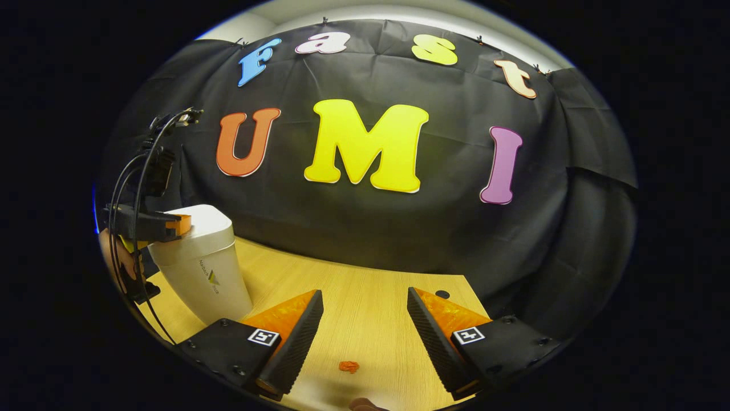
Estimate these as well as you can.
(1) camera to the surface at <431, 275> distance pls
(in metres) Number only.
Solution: 0.629
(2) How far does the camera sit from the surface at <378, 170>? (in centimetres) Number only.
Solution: 51.9
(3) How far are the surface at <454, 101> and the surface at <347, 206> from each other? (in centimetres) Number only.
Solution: 54.1
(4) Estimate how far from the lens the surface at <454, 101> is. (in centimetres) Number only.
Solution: 44.3
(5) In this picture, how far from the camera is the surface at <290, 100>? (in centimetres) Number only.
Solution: 49.3
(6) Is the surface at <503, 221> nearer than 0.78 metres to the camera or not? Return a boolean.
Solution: True
